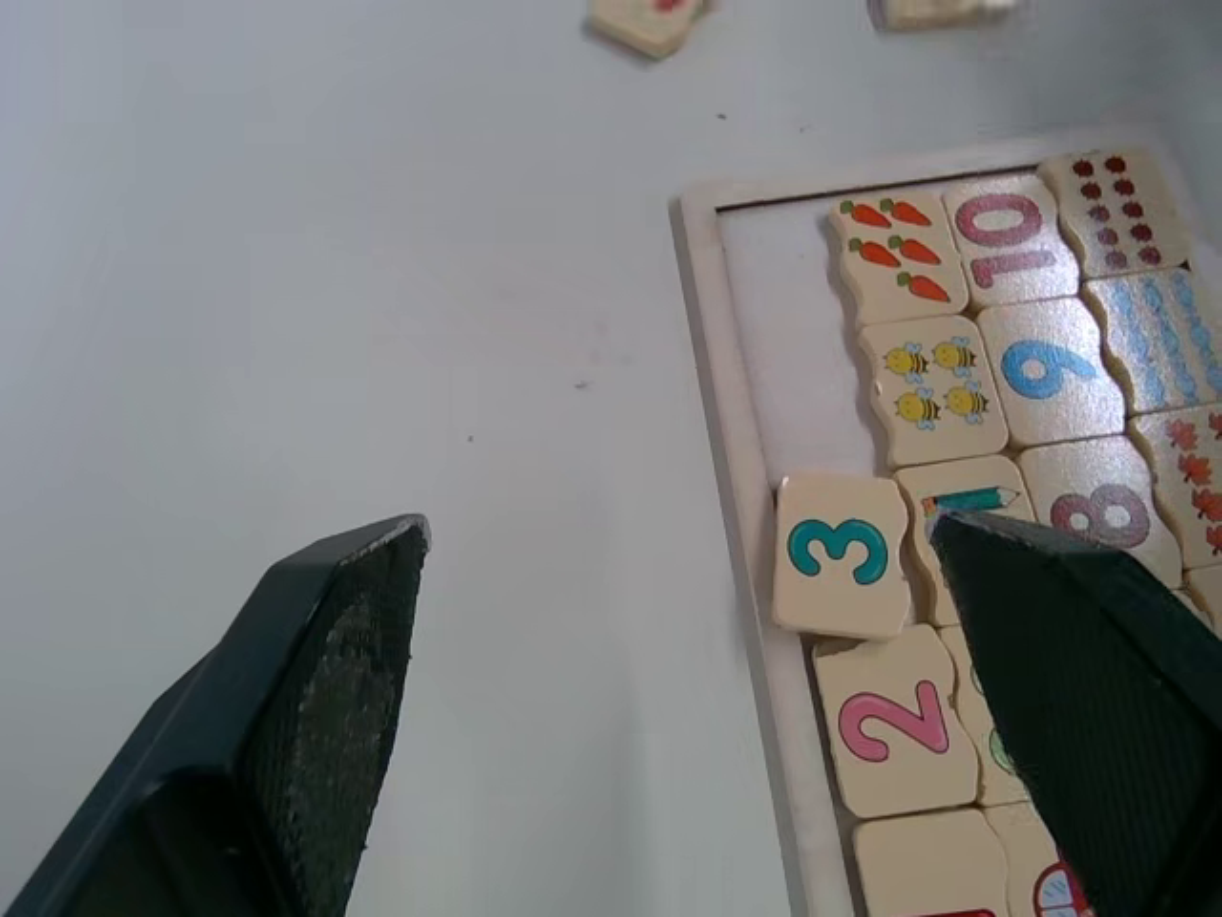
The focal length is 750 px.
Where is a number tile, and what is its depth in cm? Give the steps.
Pixel: (1058, 390)
Opposite edges: (1035, 303), (1072, 438)
Size in pixels = sqrt((1072 - 1035)^2 + (438 - 303)^2) = 140 px
Real size: about 3.5 cm
Depth = focal length * real size / size in pixels = 750 * 3.5 / 140 = 18.8 cm
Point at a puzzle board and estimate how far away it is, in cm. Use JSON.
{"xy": [783, 367], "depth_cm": 18.6}
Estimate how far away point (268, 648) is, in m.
0.065
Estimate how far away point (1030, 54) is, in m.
0.213
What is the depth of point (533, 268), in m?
0.200
